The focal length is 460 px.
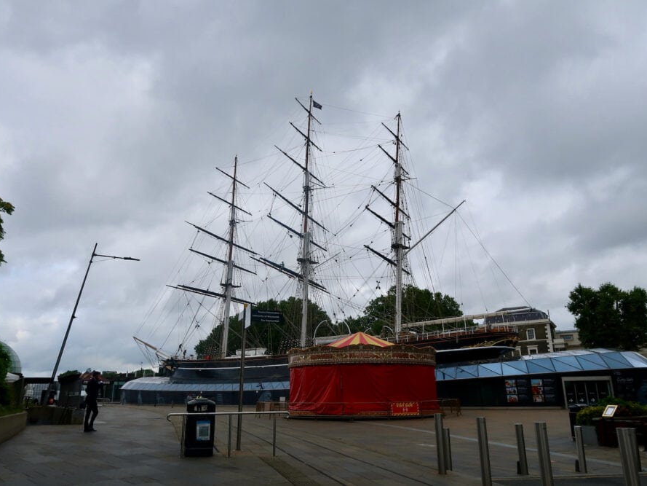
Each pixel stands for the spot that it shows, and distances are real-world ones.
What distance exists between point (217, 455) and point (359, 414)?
41.6 ft

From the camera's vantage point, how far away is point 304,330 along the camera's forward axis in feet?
143

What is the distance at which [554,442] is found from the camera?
41.2 feet

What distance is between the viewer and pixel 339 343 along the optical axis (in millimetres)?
22364

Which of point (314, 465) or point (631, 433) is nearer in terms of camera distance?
point (631, 433)

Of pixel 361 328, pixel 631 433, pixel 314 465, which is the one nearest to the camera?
pixel 631 433

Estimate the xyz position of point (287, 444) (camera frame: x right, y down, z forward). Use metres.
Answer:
(-0.92, 5.05, 11.45)

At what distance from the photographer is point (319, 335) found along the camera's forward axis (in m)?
69.6

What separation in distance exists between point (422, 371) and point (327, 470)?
15744mm

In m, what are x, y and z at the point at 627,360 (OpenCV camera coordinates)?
(16.88, 6.52, 25.96)

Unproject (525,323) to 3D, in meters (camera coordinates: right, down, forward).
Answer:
(25.56, 10.16, 58.72)

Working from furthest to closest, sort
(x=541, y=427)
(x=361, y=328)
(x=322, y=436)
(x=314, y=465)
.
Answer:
(x=361, y=328)
(x=322, y=436)
(x=314, y=465)
(x=541, y=427)

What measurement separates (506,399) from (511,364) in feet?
7.54

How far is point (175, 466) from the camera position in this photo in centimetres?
743

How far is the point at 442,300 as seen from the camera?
72.3 m

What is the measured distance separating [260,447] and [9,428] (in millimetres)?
5861

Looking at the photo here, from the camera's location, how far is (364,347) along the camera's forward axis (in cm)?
2142

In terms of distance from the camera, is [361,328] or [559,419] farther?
[361,328]

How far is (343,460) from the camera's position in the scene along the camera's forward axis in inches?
359

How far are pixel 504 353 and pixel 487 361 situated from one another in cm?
447

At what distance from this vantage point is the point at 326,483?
677 centimetres

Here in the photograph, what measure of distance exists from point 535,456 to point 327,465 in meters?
5.02

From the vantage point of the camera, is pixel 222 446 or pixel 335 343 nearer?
pixel 222 446
